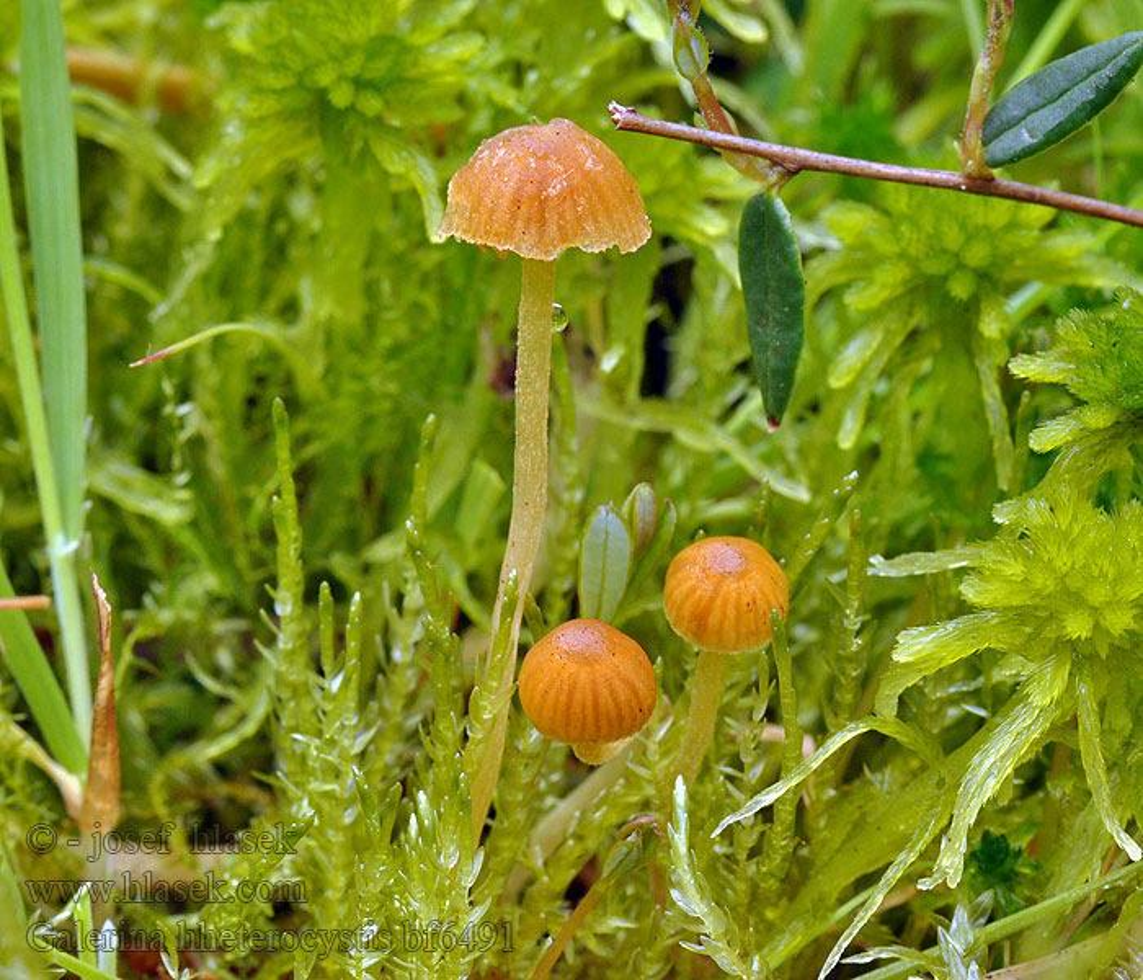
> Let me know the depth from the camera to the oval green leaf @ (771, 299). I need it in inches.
3.9 inches
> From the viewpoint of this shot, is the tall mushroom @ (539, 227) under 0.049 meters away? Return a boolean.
False
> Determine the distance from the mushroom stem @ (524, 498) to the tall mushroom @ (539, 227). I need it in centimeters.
1.7 centimeters
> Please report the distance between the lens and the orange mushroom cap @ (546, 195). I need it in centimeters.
9.0 centimeters
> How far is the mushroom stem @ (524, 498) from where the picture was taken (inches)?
3.9 inches
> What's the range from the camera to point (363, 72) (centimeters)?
11.9 centimeters
